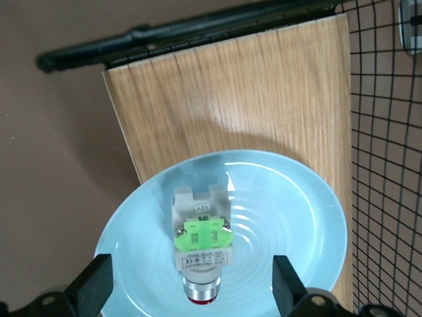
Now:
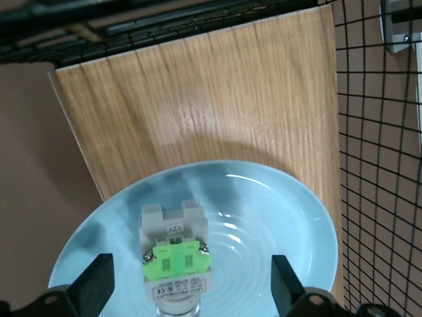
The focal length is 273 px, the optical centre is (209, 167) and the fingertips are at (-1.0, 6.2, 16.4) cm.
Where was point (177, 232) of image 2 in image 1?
[204, 211]
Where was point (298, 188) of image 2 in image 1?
[312, 178]
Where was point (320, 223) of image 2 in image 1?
[331, 211]
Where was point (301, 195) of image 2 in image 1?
[314, 185]
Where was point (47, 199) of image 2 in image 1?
[80, 186]
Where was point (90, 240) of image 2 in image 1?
[128, 218]
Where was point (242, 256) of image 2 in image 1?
[258, 239]
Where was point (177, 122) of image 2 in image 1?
[207, 116]
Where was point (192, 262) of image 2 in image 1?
[217, 237]
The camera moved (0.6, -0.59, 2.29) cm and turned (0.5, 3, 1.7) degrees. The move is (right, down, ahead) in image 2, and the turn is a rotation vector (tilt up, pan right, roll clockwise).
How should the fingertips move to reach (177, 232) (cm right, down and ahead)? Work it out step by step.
In image 1: (204, 211)
Lens distortion: small
Without the rotation = (204, 211) rotated by (-0.5, -3, -1.7) degrees = (191, 214)
Shift in y = 214 − 232 = -18 px
Pixels from centre = 214 − 167 = 47 px
Depth = (focal length × move down − pixels from centre × move ahead) ÷ shift = (273 × (-0.59) − 47 × 2.29) ÷ (-18) = (-161.07 − 107.63) ÷ (-18) = -268.7 ÷ (-18) = 14.9 cm
Right of the camera = (x − centre x) × depth ÷ focal length = (177 − 209) × 14.9 ÷ 273 = -1.7 cm
Down from the camera = (y − centre y) × depth ÷ focal length = (232 − 167) × 14.9 ÷ 273 = 3.5 cm
Offset = (right, down, depth) − fingertips = (-1.7, 3.5, 14.9) − (-1.0, 6.2, 16.4) = (-0.7, -2.7, -1.5) cm
Between the fingers? no
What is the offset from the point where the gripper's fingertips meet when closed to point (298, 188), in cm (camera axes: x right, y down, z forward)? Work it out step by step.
In image 1: (312, 178)
Lens distortion: small
Without the rotation = (312, 178) rotated by (-0.5, -3, -1.7) degrees = (296, 177)
Shift in y = 177 − 188 = -11 px
Pixels from centre = 177 − 167 = 10 px
Depth = (focal length × move down − pixels from centre × move ahead) ÷ shift = (273 × (-0.59) − 10 × 2.29) ÷ (-11) = (-161.07 − 22.9) ÷ (-11) = -183.97 ÷ (-11) = 16.7 cm
Right of the camera = (x − centre x) × depth ÷ focal length = (298 − 209) × 16.7 ÷ 273 = 5.4 cm
Down from the camera = (y − centre y) × depth ÷ focal length = (188 − 167) × 16.7 ÷ 273 = 1.3 cm
Offset = (right, down, depth) − fingertips = (5.4, 1.3, 16.7) − (-1.0, 6.2, 16.4) = (6.4, -4.9, 0.3) cm
Between the fingers? no
